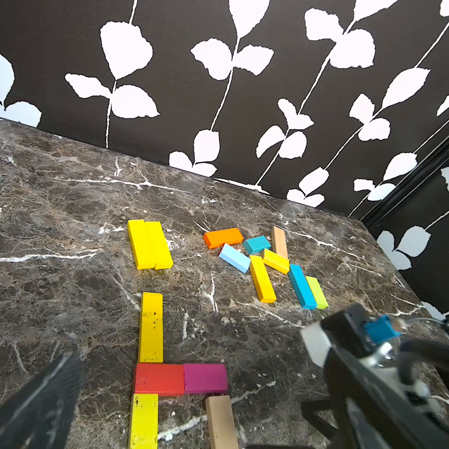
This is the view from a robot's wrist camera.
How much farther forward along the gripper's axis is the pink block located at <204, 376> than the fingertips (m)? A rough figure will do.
0.14
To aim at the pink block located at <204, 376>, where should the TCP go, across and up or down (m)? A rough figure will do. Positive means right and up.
(0.01, -0.23)
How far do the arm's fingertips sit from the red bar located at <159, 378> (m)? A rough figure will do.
0.25
